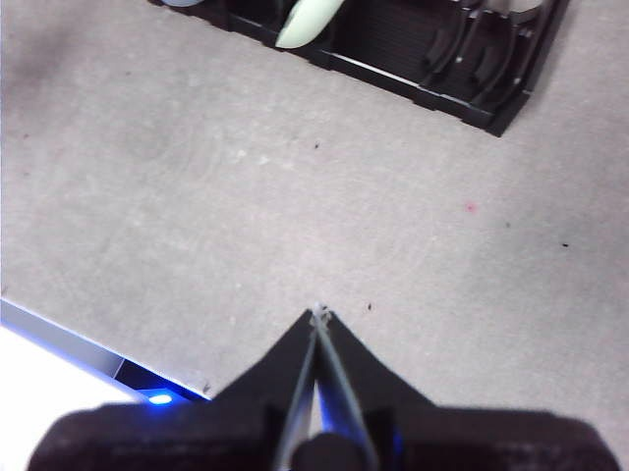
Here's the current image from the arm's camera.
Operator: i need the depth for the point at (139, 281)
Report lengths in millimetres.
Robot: About 421mm from the camera.
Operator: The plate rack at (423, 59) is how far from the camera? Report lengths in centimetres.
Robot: The depth is 44.6cm.
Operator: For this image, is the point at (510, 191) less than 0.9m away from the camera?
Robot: yep
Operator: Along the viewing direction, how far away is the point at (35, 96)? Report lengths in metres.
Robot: Its depth is about 0.466m.
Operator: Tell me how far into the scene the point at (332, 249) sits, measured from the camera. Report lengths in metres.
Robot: Approximately 0.418m.
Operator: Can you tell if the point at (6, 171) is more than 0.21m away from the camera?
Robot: yep
